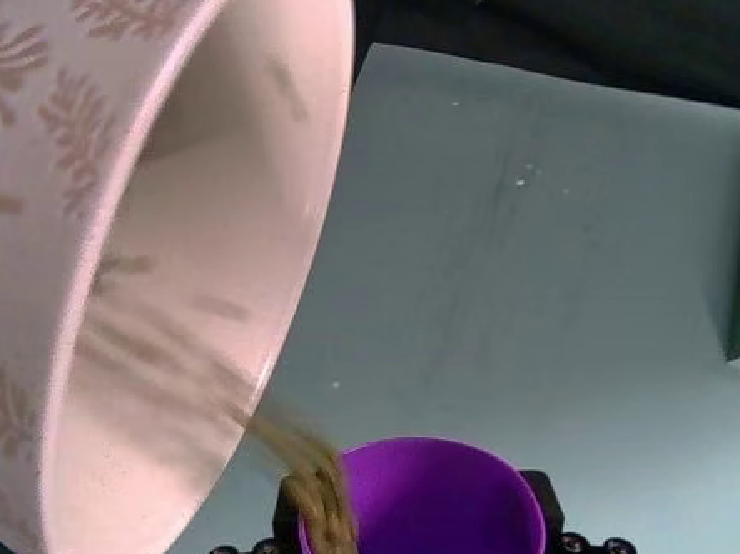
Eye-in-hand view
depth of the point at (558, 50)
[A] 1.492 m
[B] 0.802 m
[B] 0.802 m
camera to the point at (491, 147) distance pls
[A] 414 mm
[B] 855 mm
[B] 855 mm
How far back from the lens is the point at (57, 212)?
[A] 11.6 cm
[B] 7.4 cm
[B] 7.4 cm
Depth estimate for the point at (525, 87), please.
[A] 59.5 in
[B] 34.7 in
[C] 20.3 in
[B] 34.7 in
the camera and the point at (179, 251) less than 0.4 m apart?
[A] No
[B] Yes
[B] Yes
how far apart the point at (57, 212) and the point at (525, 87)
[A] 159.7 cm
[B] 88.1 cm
[B] 88.1 cm
